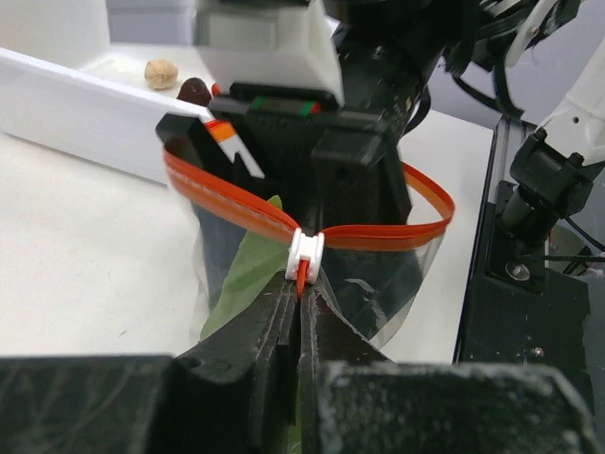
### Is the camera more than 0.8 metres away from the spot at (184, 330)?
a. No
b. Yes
a

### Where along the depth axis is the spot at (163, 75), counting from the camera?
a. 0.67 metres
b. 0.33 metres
a

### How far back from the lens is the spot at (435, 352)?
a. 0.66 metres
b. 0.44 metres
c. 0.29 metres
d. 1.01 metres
b

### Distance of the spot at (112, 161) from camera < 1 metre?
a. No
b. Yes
b

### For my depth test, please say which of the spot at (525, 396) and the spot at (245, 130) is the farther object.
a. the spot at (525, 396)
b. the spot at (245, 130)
b

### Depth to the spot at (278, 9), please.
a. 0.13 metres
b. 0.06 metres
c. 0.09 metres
a

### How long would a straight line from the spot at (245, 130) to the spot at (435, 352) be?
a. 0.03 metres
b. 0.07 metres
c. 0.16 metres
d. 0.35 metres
d

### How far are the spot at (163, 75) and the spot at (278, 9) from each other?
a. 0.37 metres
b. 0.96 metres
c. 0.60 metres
c

